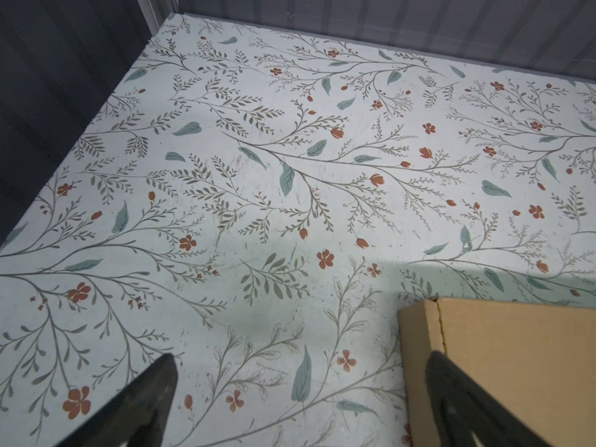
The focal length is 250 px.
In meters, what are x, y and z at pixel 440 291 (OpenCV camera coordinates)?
(0.128, 0.057, 0.225)

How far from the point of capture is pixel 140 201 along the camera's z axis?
0.818 feet

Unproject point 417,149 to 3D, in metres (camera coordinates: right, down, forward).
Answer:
(0.142, -0.082, 0.296)

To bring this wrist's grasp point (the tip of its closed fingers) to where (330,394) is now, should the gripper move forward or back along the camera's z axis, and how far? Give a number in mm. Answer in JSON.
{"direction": "forward", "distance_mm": 93}

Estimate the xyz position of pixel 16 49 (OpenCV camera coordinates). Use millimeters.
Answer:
(-274, -158, 246)

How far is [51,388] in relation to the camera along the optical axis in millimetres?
181

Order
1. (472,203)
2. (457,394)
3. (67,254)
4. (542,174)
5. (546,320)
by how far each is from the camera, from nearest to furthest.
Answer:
(457,394) < (546,320) < (67,254) < (472,203) < (542,174)

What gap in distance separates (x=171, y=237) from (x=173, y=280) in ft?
0.127

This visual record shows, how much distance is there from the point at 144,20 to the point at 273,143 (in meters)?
0.325

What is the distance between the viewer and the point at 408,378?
18.8 cm

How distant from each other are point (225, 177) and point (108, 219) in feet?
0.373

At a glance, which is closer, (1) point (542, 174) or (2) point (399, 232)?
(2) point (399, 232)

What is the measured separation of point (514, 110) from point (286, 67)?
1.026 feet

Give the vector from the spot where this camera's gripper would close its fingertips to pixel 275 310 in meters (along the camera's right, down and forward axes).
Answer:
(-0.019, 0.017, 0.117)

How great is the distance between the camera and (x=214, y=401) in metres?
0.182

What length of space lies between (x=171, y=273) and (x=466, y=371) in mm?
228

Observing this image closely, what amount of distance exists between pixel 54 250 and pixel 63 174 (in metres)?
0.080

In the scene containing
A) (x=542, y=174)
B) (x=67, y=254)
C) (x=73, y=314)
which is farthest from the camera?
(x=542, y=174)

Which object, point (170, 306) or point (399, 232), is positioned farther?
point (399, 232)

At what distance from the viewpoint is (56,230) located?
232 mm

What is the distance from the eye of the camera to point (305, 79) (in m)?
0.340

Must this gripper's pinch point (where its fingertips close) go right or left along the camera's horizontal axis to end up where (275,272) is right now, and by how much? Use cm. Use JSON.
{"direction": "left", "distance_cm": 2.0}

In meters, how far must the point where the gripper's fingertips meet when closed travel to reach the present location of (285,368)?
0.113

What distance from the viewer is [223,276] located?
8.72 inches

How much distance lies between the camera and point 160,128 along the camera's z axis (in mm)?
290

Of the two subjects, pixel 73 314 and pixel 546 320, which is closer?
pixel 546 320

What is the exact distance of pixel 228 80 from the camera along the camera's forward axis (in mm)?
331
